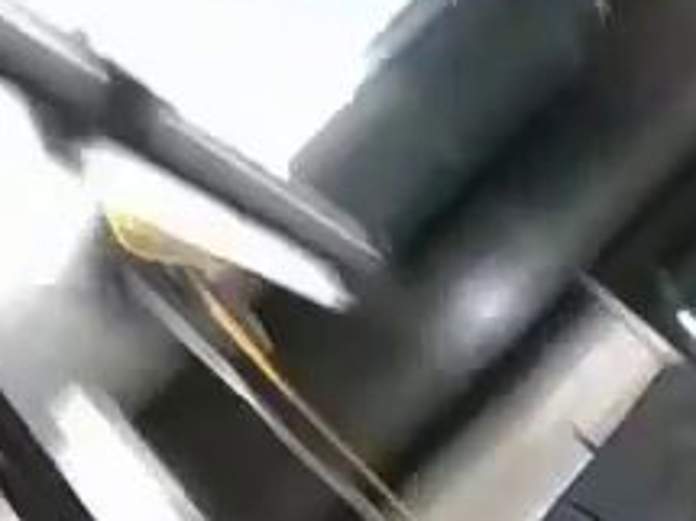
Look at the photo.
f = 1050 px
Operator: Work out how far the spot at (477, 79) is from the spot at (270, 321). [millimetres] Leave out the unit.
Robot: 1230
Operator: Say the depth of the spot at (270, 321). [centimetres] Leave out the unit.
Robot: 425.5
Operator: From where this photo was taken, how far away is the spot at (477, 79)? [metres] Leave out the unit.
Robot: 3.932
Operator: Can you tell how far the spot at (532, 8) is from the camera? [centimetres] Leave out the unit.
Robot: 387.1
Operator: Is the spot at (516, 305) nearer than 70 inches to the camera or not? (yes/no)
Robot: No
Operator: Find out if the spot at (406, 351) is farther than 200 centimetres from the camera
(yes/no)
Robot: Yes
